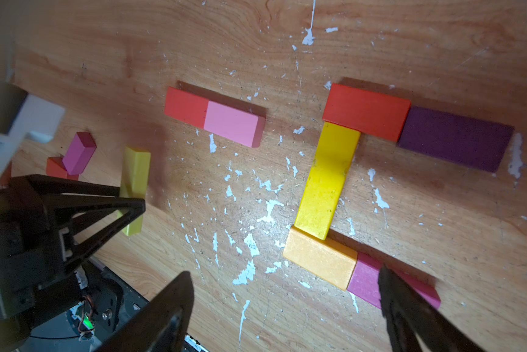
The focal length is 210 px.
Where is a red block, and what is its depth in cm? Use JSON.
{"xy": [374, 113], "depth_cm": 15.5}
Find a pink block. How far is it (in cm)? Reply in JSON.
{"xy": [236, 125], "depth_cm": 19.9}
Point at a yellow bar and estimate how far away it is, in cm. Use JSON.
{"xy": [338, 141], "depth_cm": 16.6}
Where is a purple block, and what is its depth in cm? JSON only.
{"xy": [468, 141], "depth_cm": 13.6}
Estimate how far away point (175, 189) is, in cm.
25.5
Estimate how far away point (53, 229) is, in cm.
15.5
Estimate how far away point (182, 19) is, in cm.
23.6
